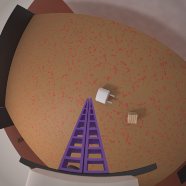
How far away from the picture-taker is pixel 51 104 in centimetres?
32.5

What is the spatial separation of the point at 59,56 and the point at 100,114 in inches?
9.82

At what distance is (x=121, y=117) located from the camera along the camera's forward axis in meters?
0.24

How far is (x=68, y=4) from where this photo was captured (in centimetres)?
53.2

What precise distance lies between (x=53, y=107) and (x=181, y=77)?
1.477 feet

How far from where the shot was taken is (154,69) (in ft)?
0.67

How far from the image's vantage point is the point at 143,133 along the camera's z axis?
0.728ft

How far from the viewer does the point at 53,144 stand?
13.53 inches

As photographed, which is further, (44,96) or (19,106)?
(19,106)

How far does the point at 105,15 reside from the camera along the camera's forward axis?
53.5 cm

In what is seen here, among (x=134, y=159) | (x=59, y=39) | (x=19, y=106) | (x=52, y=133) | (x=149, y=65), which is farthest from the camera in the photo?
(x=19, y=106)

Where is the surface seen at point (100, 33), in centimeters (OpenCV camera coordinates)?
(2.5, -19.0, 24.6)

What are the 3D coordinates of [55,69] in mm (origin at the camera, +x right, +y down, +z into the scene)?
(-141, -89, 310)

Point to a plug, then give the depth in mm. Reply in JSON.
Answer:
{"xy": [103, 95], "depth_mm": 231}

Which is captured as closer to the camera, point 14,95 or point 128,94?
point 128,94

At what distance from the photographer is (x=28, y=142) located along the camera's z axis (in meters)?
0.44

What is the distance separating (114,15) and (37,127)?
884 millimetres

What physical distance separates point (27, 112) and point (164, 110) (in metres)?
0.60

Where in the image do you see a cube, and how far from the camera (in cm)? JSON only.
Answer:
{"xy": [132, 117], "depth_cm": 21.0}
